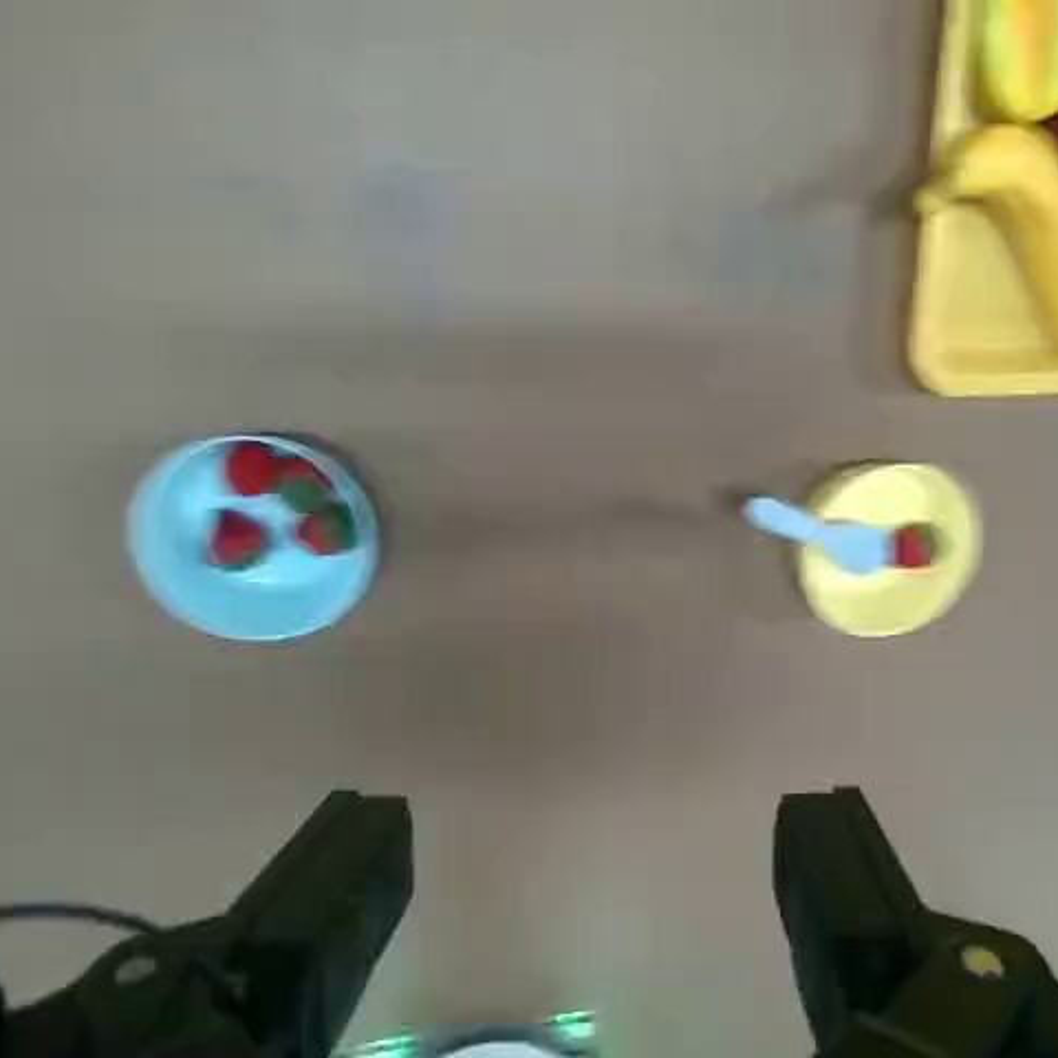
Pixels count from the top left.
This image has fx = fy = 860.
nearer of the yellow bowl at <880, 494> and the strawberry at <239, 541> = The strawberry.
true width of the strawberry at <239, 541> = 30 millimeters.
